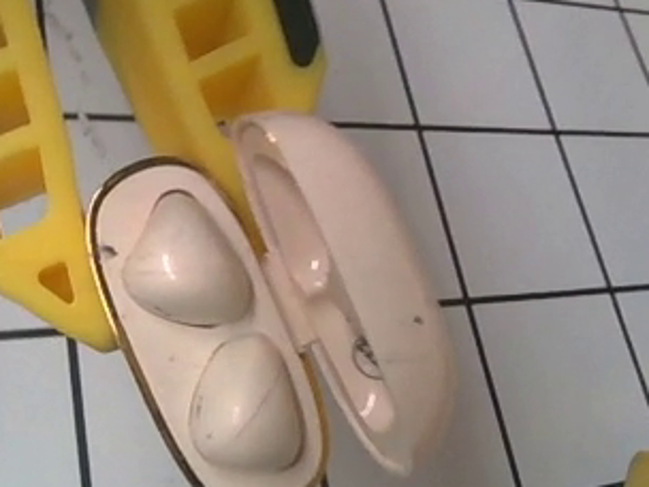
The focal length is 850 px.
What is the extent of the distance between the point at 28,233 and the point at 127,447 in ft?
0.77

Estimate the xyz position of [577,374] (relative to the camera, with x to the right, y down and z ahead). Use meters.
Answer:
(0.130, 0.067, 0.450)

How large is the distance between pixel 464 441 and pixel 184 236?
12.54 inches

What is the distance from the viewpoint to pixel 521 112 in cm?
50.9

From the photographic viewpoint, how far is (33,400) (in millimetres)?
321

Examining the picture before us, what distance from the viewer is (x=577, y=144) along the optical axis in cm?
52.0

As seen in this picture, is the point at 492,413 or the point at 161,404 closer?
the point at 161,404

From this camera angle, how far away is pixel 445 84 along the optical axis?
48.9 cm

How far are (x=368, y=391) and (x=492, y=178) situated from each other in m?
0.37

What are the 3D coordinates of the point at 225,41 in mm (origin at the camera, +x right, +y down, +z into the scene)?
(-15, -31, 128)

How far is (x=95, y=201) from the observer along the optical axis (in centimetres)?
11.5

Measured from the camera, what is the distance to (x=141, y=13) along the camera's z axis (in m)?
0.12

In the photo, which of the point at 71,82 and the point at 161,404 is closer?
the point at 161,404

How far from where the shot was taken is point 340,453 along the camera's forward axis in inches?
14.66

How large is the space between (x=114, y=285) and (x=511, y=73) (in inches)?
17.46

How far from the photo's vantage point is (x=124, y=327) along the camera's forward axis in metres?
0.11

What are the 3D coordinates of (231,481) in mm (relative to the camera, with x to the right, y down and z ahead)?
(-13, 32, 116)

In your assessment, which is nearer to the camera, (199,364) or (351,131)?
(199,364)

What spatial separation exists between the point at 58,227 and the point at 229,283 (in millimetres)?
27

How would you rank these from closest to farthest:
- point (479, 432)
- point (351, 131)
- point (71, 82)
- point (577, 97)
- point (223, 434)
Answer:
point (223, 434) < point (71, 82) < point (479, 432) < point (351, 131) < point (577, 97)

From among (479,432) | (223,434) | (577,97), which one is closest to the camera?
(223,434)

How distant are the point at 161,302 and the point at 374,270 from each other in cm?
2.8

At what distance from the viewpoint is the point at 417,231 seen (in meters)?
0.44
